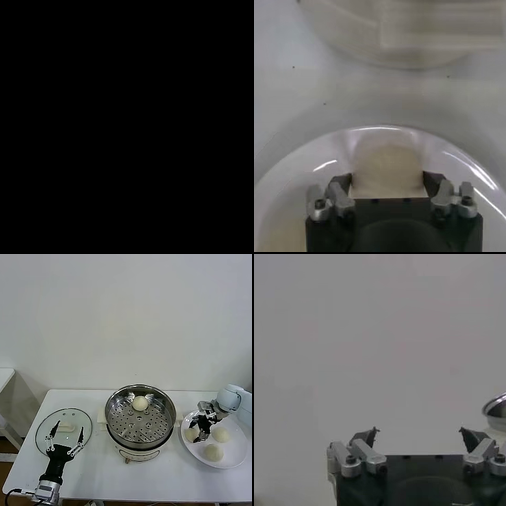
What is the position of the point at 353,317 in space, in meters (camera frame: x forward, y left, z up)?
(0.635, 0.071, 0.171)

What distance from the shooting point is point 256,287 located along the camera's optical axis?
2.117 feet

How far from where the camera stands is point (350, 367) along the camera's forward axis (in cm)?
63.7

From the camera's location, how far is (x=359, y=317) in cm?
63.4

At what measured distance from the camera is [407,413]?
2.062ft

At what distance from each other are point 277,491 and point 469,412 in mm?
579

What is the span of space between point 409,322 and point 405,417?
0.267 m

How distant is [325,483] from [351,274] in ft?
1.906

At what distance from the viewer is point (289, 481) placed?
2.138 ft

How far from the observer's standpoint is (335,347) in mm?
638

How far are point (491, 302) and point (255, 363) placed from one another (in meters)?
0.678

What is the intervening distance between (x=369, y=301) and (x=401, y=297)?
0.297 ft

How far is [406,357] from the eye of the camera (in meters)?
0.628

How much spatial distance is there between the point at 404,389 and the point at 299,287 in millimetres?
402

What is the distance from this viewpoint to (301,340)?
643 millimetres

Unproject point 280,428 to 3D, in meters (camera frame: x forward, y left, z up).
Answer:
(0.650, 0.270, -0.132)

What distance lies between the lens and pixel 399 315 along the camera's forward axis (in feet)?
2.063

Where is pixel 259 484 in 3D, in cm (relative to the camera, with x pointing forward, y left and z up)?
(65.7, 32.7, -28.7)
